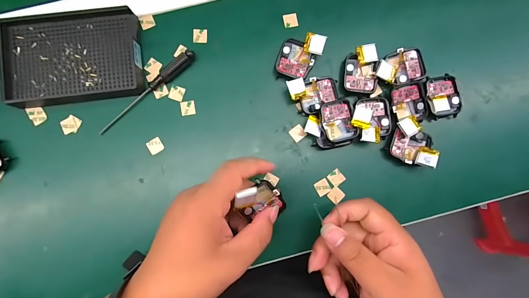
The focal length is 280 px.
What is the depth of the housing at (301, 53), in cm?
30.2
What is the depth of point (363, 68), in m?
0.297
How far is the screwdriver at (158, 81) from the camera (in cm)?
29.8
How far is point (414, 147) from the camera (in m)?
0.286
